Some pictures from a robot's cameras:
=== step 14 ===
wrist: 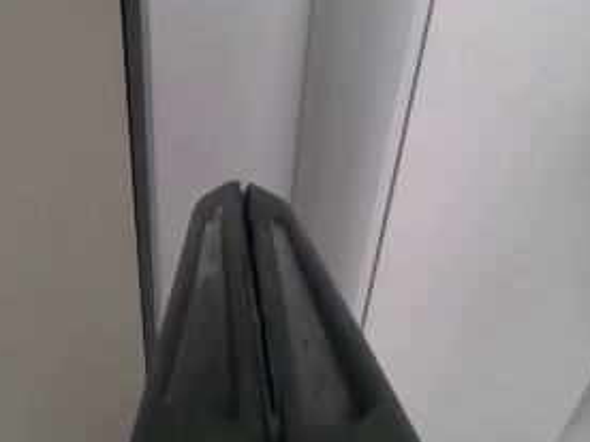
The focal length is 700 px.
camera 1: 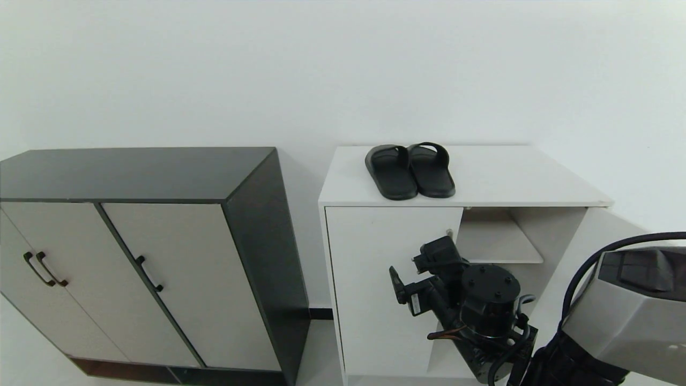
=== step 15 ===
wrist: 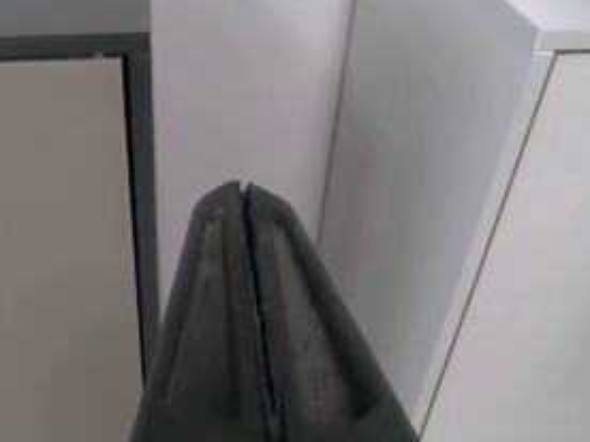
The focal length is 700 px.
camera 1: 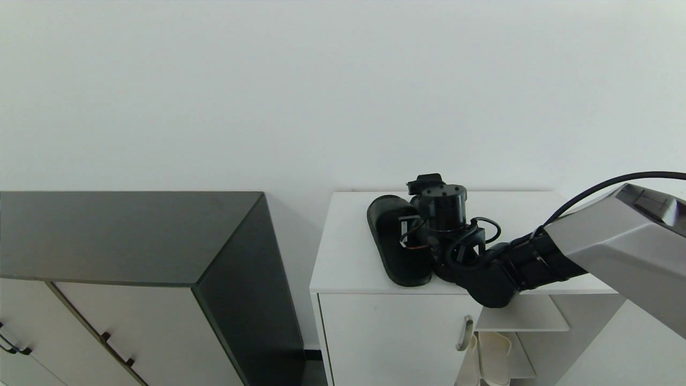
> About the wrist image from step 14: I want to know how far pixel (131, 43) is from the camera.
around 395 millimetres
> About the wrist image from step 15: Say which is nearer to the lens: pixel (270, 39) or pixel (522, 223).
pixel (522, 223)
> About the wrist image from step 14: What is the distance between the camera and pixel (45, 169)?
around 423 millimetres
